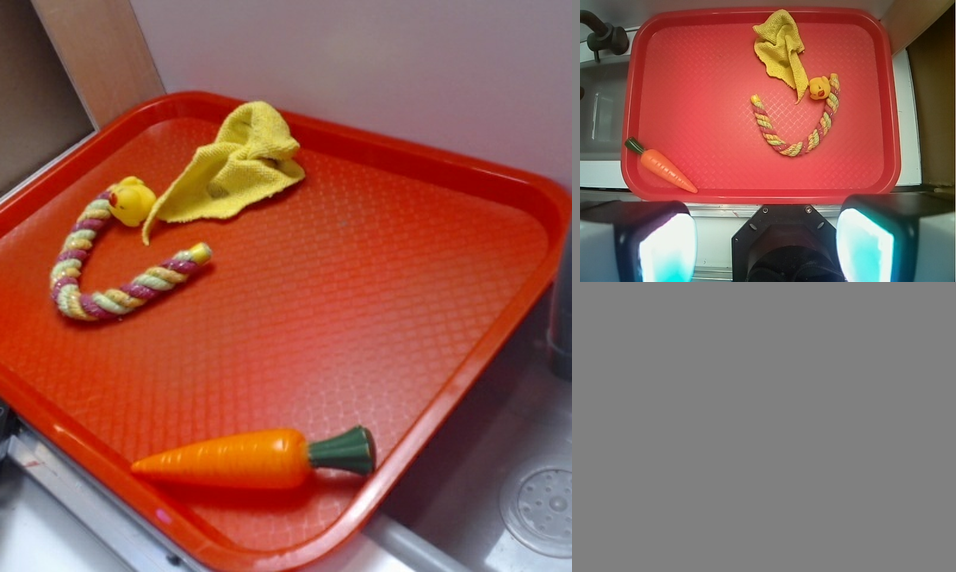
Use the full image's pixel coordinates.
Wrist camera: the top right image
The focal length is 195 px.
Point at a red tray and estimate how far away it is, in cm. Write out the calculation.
Location: (697, 87)
Opposite edges: (625, 105), (895, 105)
Size in the image = 895 - 625 = 270 px
Real size ≈ 42.1 cm
Distance from the camera = focal length * real size / size in the image = 195 * 42.1 / 270 = 30.4 cm
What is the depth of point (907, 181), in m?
0.289
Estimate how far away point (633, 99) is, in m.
0.302
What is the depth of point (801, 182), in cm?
28.8
